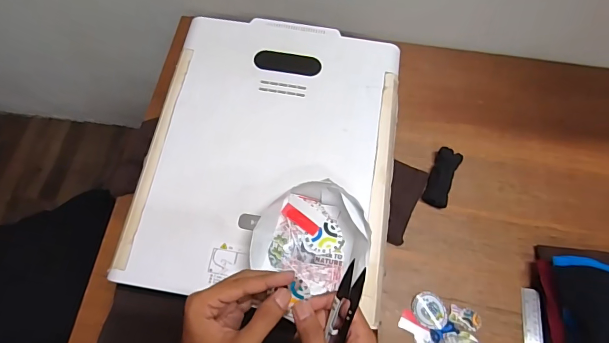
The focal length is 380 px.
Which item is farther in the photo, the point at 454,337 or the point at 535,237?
the point at 535,237

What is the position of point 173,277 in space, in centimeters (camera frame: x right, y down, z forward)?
(-19.3, 15.5, 54.1)

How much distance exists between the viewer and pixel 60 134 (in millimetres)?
1674

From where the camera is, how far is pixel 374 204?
0.60 metres

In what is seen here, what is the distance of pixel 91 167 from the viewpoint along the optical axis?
1.69m

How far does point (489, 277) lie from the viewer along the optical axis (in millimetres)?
738

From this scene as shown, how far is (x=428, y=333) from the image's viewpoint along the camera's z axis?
2.257ft

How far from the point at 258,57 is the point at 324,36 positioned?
133 millimetres

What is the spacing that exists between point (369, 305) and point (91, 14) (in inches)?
70.14

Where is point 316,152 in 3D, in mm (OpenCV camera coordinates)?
(19, -32, 628)

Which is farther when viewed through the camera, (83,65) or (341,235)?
(83,65)

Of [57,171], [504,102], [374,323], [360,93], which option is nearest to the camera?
[374,323]

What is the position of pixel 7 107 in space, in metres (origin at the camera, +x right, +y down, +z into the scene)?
(-1.417, -0.306, 1.719)

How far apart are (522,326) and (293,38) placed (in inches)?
26.66

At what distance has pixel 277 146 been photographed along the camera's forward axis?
0.63 m

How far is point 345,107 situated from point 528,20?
0.62 m

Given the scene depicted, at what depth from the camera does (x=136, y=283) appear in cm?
54.1

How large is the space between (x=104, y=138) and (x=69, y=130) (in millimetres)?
150

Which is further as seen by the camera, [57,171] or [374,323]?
[57,171]

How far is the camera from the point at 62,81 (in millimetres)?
1676

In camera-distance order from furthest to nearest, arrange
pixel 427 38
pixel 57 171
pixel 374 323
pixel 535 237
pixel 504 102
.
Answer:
pixel 57 171, pixel 427 38, pixel 504 102, pixel 535 237, pixel 374 323

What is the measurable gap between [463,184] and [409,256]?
19.3 centimetres

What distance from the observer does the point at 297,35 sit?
2.382ft
